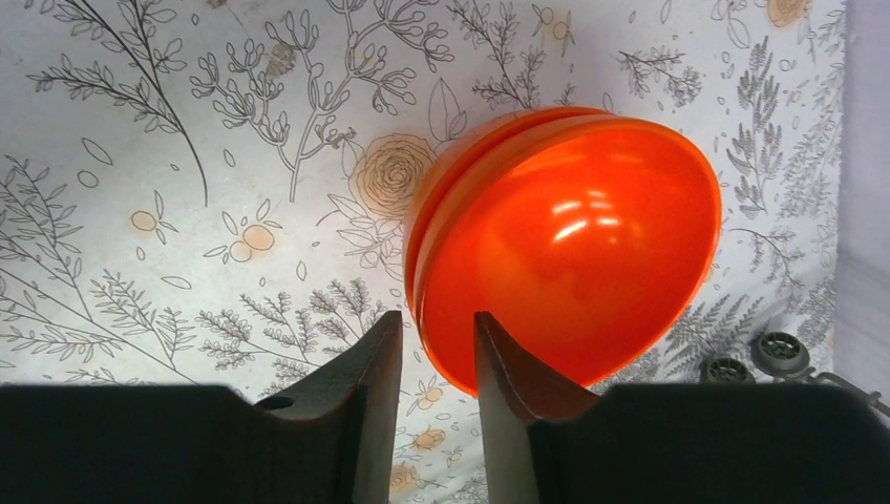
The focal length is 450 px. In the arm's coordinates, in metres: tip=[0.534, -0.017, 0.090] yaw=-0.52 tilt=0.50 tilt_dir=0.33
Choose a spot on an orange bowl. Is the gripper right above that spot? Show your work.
Orange bowl: pixel (564, 226)
Going straight down, the gripper lands at: (432, 299)
Gap right in the picture ≈ 0.058 m
Gap up in the picture ≈ 0.013 m
Picture right, in the arm's axes = (cos(yaw), sin(yaw)) = (cos(-0.52), sin(-0.52)) = (0.868, -0.497)
Picture up, in the arm's axes = (-sin(yaw), cos(yaw)) = (0.497, 0.868)
Move = gap right × picture right + gap up × picture up = 0.058 × (0.868, -0.497) + 0.013 × (0.497, 0.868) = (0.057, -0.018) m
New position = tip + move = (0.534, -0.017) + (0.057, -0.018) = (0.591, -0.035) m
Distance to move = √(0.057² + (-0.018)²) = 0.060 m
Lined up (within 0.02 m)? 0.060 ≥ 0.02, so no
